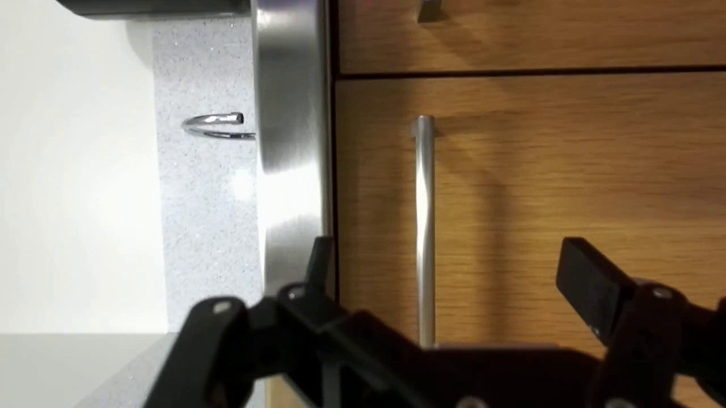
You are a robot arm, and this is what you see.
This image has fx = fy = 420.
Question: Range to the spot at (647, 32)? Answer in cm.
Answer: Looks like 23.5 cm.

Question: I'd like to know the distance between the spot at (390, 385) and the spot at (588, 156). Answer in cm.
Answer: roughly 21.5 cm

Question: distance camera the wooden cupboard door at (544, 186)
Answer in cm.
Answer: Approximately 24.3 cm.

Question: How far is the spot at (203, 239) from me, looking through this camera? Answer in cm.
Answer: Somewhere near 97.6 cm.

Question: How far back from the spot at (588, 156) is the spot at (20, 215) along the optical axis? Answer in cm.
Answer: By about 74.2 cm.

